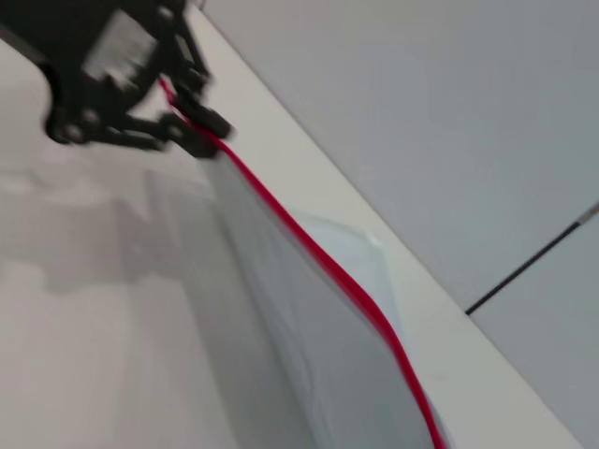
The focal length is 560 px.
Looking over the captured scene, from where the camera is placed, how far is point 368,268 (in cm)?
44.4

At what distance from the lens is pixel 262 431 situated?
29.4 cm

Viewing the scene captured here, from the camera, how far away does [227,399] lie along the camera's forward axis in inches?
11.65

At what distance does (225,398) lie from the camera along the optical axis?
29.5 cm

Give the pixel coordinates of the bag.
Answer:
(309, 355)

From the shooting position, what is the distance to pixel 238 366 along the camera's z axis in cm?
31.2
